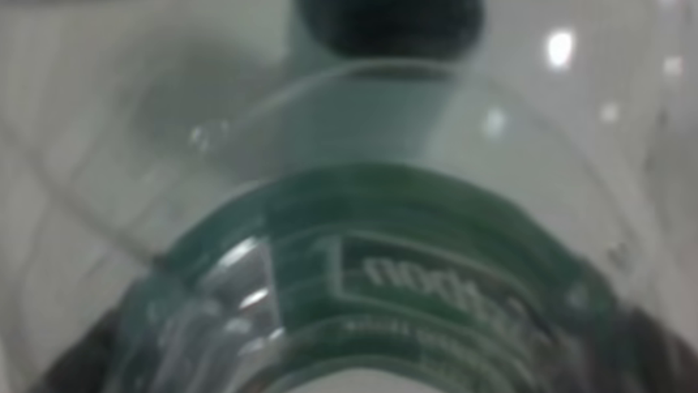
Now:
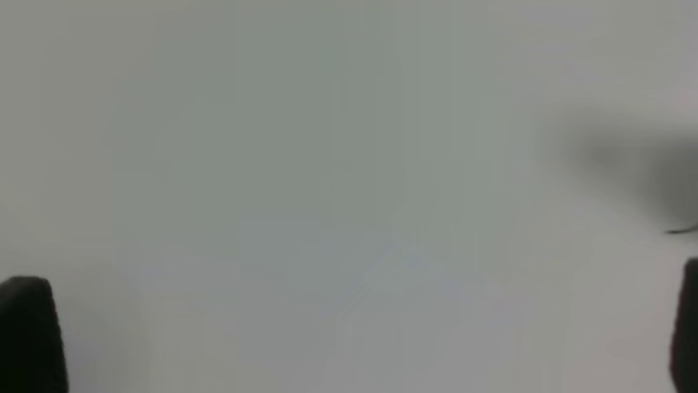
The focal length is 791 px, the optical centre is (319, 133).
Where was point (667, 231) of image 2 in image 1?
out of view
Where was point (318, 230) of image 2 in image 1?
out of view
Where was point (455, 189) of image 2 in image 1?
out of view
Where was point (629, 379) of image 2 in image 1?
out of view
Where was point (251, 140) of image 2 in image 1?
out of view
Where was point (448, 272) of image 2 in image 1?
out of view
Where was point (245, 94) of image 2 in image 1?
out of view
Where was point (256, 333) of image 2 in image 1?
out of view
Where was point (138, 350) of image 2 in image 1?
out of view
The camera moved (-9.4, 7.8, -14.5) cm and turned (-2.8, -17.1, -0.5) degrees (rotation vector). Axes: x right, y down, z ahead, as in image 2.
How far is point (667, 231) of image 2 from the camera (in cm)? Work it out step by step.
Same point in image 1: out of view, so can't triangulate
Depth by eye ~ 38.6 cm
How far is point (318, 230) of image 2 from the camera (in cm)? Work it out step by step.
Same point in image 1: out of view, so can't triangulate
Depth by eye ~ 40.8 cm
